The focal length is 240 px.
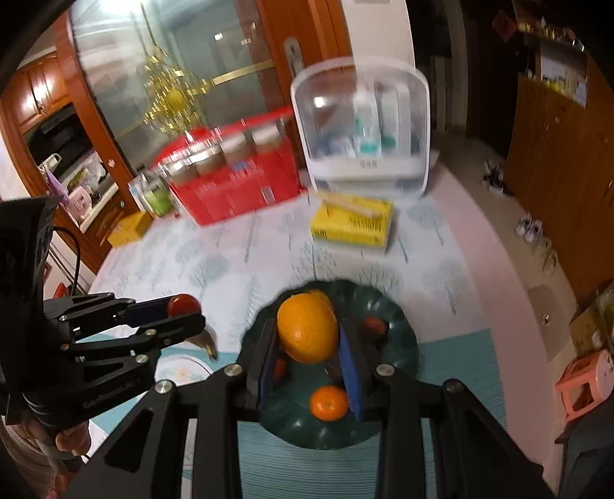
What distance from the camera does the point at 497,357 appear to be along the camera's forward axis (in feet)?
0.759

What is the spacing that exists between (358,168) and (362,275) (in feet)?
0.659

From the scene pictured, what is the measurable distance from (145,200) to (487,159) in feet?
9.276

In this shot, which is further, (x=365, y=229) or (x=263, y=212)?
(x=263, y=212)

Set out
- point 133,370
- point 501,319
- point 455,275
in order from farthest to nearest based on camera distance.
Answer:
point 455,275 > point 501,319 > point 133,370

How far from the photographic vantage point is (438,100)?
6.583 feet

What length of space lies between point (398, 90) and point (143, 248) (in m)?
0.750

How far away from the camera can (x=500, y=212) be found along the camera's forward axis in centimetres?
128.8

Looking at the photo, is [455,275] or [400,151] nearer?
[455,275]

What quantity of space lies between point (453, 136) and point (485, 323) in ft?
9.634

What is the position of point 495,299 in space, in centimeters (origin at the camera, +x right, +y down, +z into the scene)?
(30.2, 5.7, 28.4)

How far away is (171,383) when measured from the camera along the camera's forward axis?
0.207ft

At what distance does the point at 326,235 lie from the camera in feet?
1.318

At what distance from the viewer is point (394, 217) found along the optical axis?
439 mm

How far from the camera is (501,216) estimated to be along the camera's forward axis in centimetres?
126.7

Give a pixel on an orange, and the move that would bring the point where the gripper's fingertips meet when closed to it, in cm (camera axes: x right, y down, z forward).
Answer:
(307, 333), offset (-0.1, -0.6, -2.8)

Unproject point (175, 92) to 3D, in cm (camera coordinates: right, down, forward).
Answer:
(-36.8, -47.9, 44.5)

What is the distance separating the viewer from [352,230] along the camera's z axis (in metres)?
0.373
